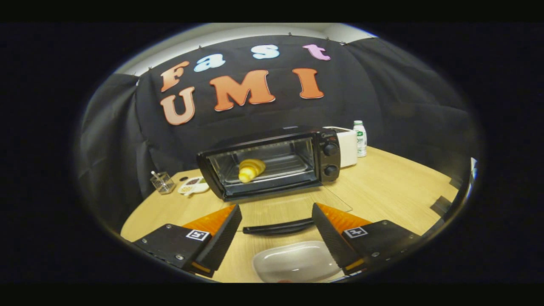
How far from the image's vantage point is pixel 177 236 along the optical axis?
0.062 meters

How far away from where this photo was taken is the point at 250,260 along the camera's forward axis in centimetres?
18.3

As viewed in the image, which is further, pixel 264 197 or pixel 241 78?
pixel 241 78

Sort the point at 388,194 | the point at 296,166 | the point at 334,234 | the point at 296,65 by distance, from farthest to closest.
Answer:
1. the point at 296,65
2. the point at 296,166
3. the point at 388,194
4. the point at 334,234

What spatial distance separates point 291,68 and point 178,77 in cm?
80.7

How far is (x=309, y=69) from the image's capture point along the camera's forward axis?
71.4cm

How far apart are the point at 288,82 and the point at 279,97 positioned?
13.7 cm

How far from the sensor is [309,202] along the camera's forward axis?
13.44 inches

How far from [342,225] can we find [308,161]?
0.334 meters

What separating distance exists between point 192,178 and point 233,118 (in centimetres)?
47.6

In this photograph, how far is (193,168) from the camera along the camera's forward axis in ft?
2.963

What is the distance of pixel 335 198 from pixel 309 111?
0.681 metres

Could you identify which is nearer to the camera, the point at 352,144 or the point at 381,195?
the point at 381,195

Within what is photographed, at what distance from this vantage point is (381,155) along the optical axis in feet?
1.752

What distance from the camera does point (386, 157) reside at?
49.4 cm

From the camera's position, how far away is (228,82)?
0.712m

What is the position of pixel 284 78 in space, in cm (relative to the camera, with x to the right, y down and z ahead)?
(5.9, -57.3, 73.4)

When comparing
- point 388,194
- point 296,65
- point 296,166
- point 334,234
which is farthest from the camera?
point 296,65

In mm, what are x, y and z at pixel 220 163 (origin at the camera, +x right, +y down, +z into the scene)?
(-170, 17, 405)

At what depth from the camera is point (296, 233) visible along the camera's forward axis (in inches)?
9.50

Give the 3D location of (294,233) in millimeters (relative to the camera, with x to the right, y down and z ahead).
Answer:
(39, 174, 243)

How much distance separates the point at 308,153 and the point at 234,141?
0.220m

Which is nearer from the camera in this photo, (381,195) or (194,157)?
(381,195)
